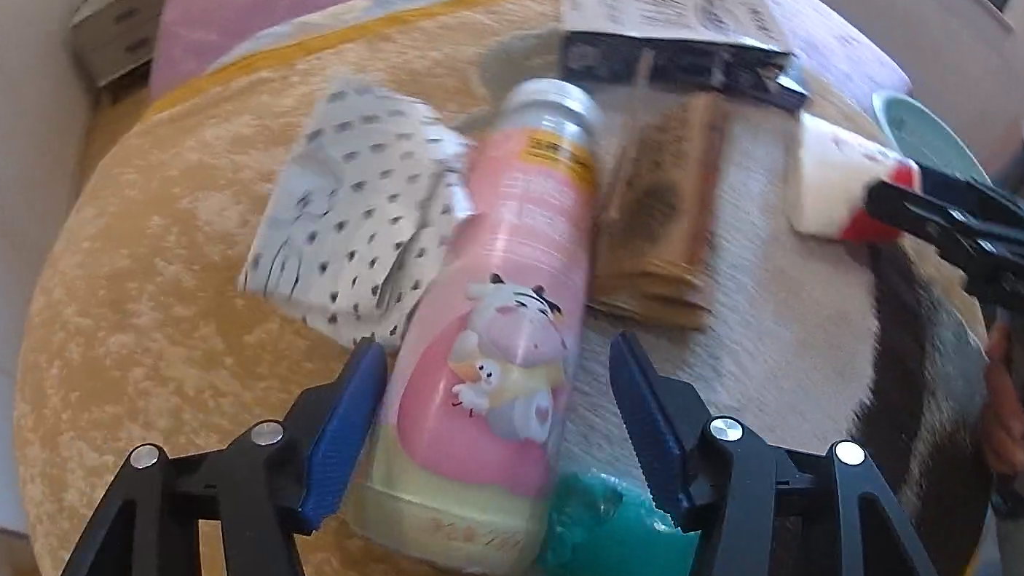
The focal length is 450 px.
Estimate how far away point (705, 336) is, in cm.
15.6
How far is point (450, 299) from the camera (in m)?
0.104
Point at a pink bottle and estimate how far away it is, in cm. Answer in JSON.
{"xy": [454, 490], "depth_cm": 7.8}
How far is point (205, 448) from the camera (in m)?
0.114
